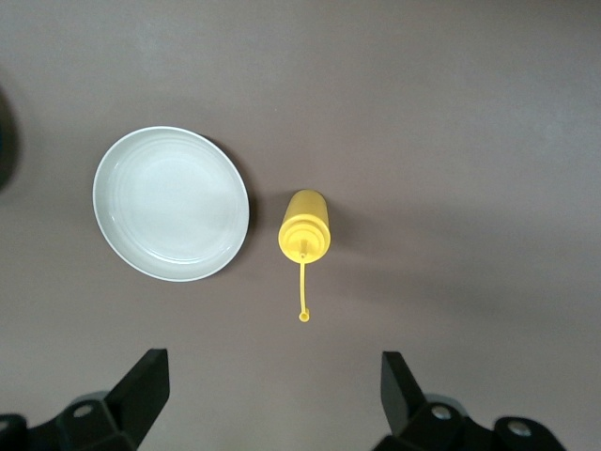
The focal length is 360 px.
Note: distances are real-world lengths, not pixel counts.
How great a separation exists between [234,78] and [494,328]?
0.470 meters

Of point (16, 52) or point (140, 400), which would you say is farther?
point (16, 52)

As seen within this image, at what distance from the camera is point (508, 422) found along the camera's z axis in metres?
0.099

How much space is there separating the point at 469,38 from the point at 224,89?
11.10 inches

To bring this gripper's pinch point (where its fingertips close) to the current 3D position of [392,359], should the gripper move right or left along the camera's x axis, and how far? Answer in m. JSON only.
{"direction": "right", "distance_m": 0.045}

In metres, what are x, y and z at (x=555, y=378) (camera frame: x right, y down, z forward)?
(0.357, 0.214, 0.510)

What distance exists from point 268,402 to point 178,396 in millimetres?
139

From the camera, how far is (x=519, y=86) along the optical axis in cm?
40.9

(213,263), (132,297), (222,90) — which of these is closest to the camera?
(222,90)

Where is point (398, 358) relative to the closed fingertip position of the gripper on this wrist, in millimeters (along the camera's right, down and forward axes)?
(46, -11, -29)

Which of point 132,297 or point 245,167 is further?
point 132,297

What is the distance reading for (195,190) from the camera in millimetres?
459

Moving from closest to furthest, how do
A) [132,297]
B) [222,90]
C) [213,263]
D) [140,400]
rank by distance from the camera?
1. [140,400]
2. [222,90]
3. [213,263]
4. [132,297]

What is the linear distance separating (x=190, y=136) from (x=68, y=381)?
0.441 m

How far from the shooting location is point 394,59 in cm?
40.9

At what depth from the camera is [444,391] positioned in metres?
0.527

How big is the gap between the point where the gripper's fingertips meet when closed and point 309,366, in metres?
0.394

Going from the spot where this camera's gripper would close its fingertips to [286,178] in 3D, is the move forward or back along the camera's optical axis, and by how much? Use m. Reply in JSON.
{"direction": "forward", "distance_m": 0.290}

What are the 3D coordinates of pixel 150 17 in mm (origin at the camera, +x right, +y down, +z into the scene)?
(-175, -241, 413)

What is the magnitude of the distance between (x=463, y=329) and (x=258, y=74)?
42.6 cm

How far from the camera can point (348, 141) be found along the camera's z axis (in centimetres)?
43.6

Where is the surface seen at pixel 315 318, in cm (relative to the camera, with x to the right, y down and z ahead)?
(1.6, 12.8, 50.7)

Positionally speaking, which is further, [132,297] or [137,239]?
[132,297]

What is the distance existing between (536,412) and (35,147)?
30.93 inches

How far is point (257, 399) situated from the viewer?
55.2 cm

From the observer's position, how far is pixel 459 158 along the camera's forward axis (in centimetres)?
43.4

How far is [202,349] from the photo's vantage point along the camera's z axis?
53.3 cm
